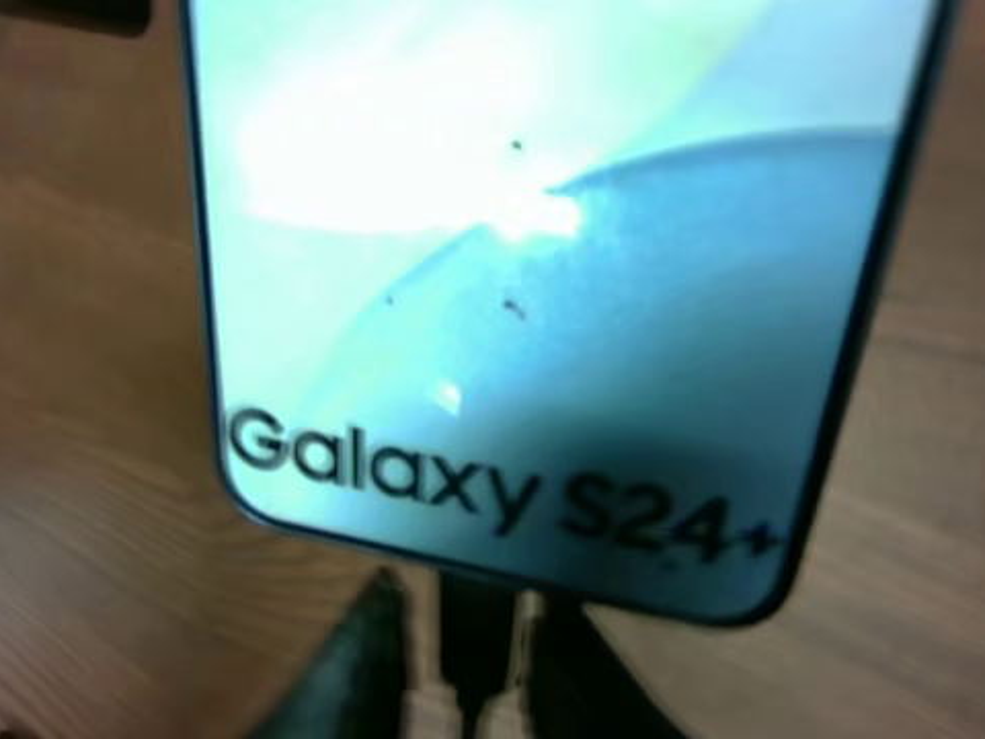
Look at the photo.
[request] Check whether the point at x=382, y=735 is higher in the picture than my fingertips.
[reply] no
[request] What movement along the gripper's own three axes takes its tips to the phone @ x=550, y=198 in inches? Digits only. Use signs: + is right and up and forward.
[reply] +0.3, +2.4, -0.4
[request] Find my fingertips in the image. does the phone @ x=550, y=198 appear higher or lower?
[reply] higher
